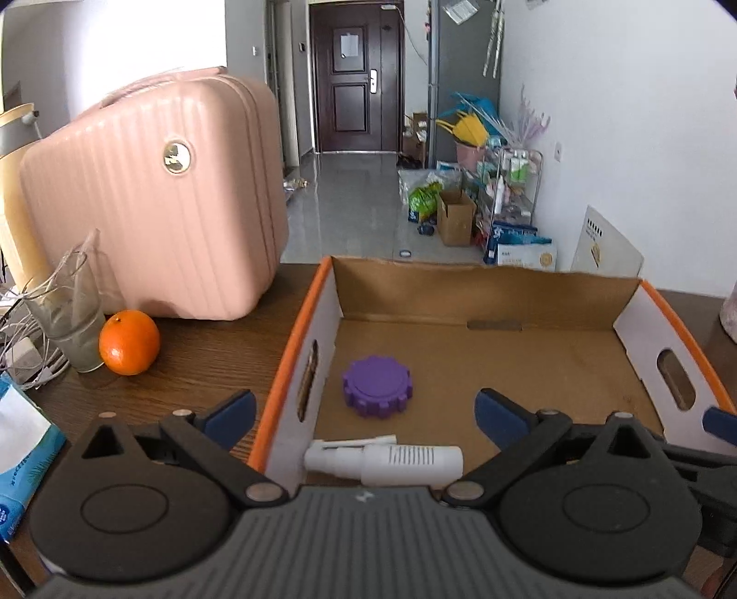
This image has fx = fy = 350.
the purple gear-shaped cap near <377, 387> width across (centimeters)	5.2
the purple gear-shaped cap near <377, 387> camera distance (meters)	0.247
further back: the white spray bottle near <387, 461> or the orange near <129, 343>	orange
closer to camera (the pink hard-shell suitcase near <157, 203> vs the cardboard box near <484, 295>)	pink hard-shell suitcase
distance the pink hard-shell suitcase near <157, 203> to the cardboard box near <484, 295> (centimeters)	30.0
